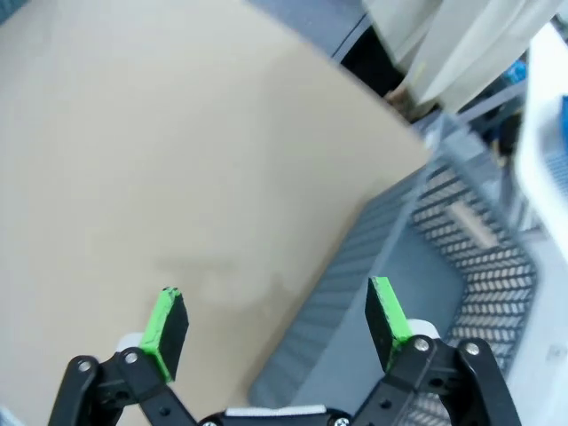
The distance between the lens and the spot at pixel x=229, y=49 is 364 mm.
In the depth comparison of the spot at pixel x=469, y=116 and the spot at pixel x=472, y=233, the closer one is the spot at pixel x=472, y=233.
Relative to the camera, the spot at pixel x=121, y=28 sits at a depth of 327 mm.
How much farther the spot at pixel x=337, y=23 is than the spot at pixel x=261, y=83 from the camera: 1179 mm.
